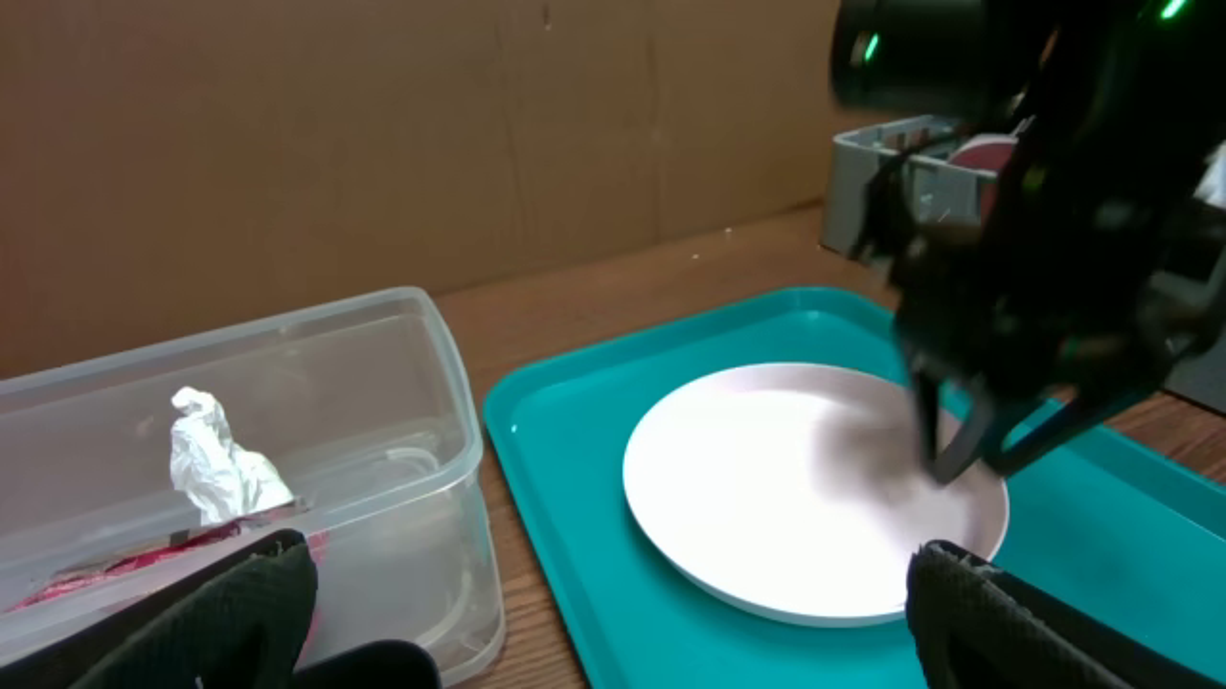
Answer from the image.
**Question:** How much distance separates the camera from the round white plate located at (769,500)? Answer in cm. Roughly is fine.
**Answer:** 32

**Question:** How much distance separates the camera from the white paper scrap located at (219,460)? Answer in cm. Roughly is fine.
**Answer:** 28

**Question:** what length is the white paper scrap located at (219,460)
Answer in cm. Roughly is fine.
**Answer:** 7

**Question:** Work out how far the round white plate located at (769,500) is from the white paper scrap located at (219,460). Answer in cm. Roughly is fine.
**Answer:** 26

